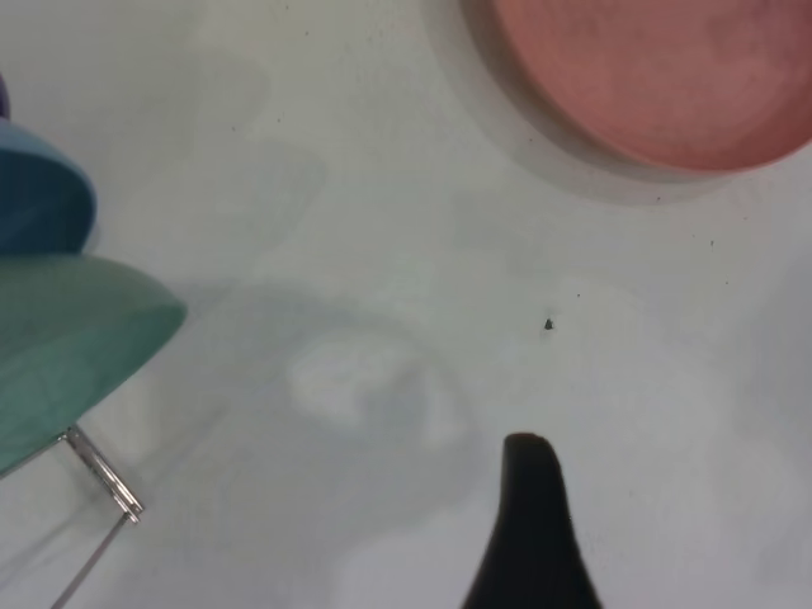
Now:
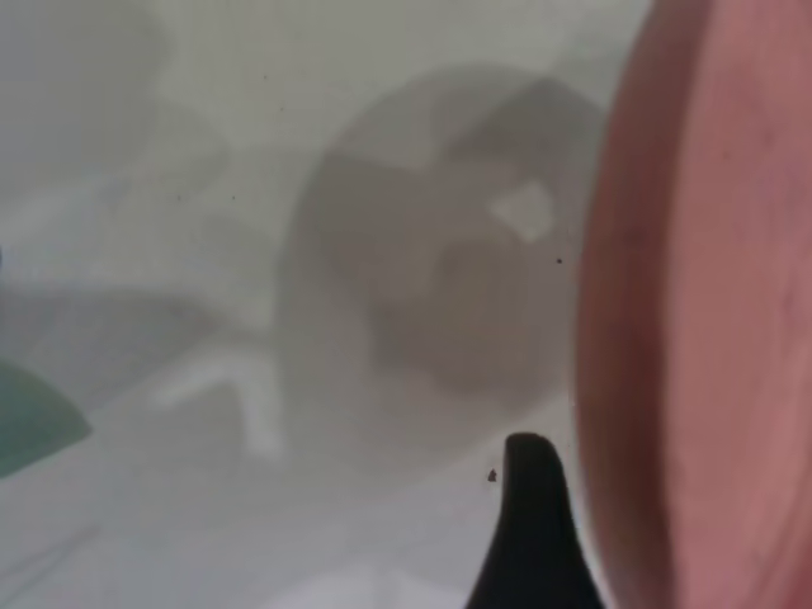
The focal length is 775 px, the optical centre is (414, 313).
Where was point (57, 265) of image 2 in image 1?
[148, 208]
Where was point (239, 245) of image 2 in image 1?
[289, 165]
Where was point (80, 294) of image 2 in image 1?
[171, 229]
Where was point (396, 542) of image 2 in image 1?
[471, 393]
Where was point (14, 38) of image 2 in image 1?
[73, 27]
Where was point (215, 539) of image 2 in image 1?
[318, 408]
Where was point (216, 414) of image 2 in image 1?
[298, 308]
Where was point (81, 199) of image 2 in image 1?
[155, 151]
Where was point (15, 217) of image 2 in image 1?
[107, 175]
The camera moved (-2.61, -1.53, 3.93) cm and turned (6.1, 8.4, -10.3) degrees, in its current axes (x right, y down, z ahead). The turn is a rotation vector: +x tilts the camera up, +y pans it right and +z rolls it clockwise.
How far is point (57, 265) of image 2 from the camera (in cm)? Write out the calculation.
In image 1: (148, 208)
Lens distortion: small
Without the rotation = (148, 208) rotated by (-6.1, -8.4, 10.3) degrees = (35, 228)
Disparity in y = 228 - 265 = -37 px
Pixels from centre = 228 - 313 = -85 px
Depth = (focal length × move down - pixels from centre × move ahead) / disparity = (775 × (-1.53) - (-85) × 3.93) / (-37) = (-1185.75 - (-334.05)) / (-37) = -851.7 / (-37) = 23.0 cm
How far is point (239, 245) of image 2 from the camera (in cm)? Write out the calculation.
In image 1: (289, 165)
Lens distortion: small
Without the rotation = (289, 165) rotated by (-6.1, -8.4, 10.3) degrees = (194, 215)
Disparity in x = 194 - 239 = -45 px
Pixels from centre = 194 - 414 = -220 px
Depth = (focal length × move right - pixels from centre × move ahead) / disparity = (775 × (-2.61) - (-220) × 3.93) / (-45) = (-2022.75 - (-864.6)) / (-45) = -1158.15 / (-45) = 25.7 cm
